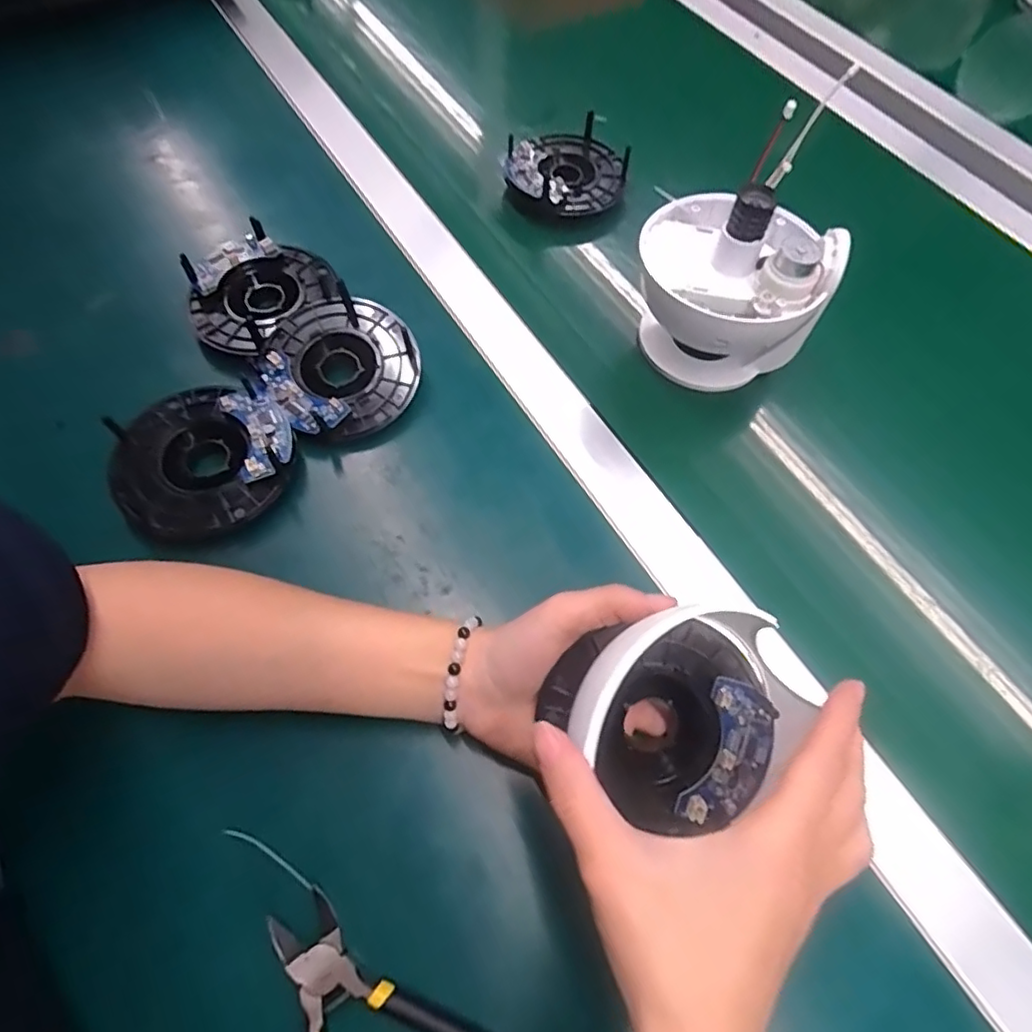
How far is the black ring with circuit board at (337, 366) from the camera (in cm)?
40.5
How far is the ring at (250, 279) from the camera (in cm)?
42.7
